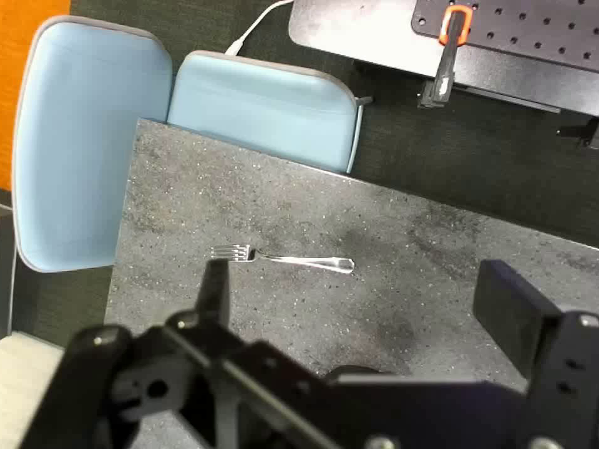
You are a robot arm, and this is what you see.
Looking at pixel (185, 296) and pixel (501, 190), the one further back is pixel (501, 190).
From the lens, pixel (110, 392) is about 9.0 cm away.
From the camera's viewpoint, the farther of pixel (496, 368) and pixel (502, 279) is pixel (496, 368).
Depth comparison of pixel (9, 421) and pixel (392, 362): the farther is pixel (9, 421).
